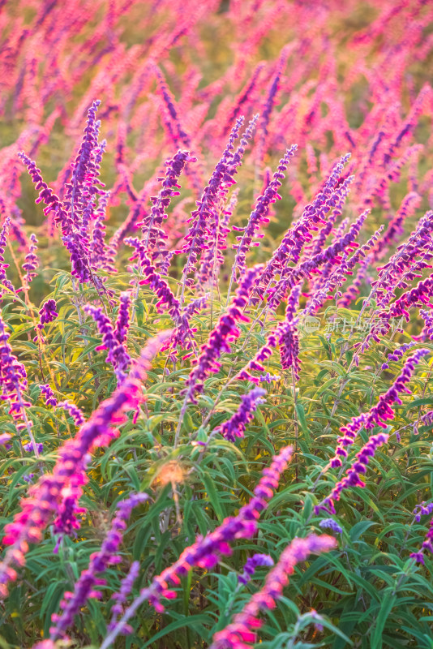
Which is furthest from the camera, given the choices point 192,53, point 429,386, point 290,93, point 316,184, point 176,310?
point 192,53

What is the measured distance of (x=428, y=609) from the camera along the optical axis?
384cm

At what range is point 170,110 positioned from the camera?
21.3 feet

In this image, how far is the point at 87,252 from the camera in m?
4.20

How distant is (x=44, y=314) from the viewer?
12.7 ft

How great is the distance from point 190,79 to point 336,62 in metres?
6.76

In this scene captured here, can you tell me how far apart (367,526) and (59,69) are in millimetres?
10718

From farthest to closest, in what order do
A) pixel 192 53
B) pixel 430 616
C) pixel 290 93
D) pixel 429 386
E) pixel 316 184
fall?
pixel 192 53 > pixel 290 93 > pixel 316 184 > pixel 429 386 > pixel 430 616

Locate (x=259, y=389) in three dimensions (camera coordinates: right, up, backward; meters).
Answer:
(0.18, -0.28, -2.73)

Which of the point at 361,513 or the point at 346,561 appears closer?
the point at 346,561

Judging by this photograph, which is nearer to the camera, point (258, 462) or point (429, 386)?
point (258, 462)

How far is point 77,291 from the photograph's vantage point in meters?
4.40

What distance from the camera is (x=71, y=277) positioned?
4.58 meters

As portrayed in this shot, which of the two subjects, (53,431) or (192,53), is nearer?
(53,431)

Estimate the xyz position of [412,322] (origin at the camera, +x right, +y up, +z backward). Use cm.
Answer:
(245, 3, -808)

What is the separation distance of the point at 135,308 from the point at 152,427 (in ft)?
5.59

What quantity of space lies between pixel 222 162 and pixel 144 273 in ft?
3.05

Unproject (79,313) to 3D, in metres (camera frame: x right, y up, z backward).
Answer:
(-0.96, 0.08, -4.53)

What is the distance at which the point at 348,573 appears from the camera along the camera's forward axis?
329 cm

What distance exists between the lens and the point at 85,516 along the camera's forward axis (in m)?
3.59

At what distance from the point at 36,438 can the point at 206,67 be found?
14.6 meters

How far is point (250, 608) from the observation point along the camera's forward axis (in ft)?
6.57

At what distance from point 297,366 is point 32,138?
8761 mm
